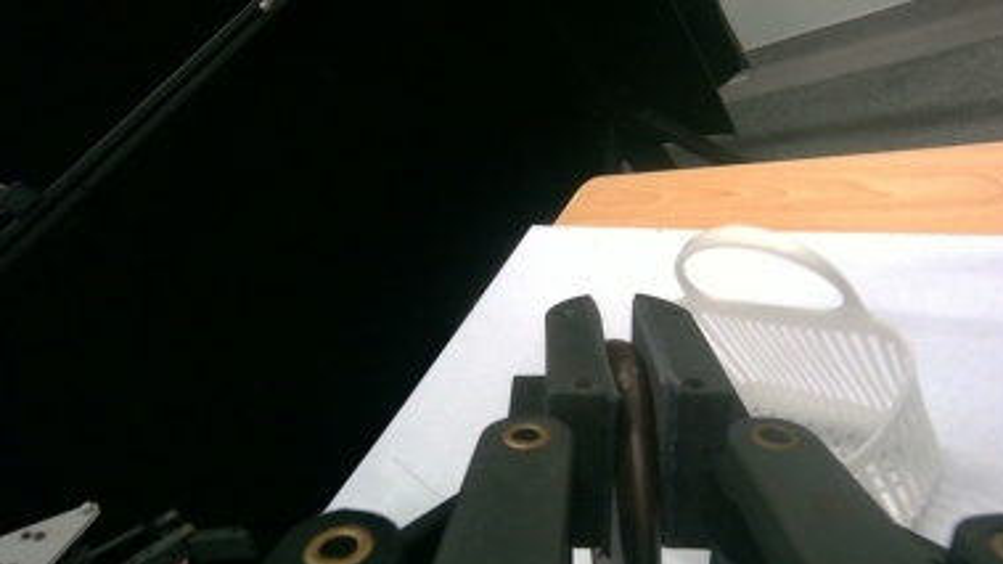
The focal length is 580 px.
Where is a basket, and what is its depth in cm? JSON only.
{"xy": [819, 366], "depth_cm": 28.8}
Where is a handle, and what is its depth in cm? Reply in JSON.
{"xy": [737, 236], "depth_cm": 24.1}
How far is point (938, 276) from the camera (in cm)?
33.0
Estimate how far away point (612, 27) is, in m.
1.39
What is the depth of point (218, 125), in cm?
102.0
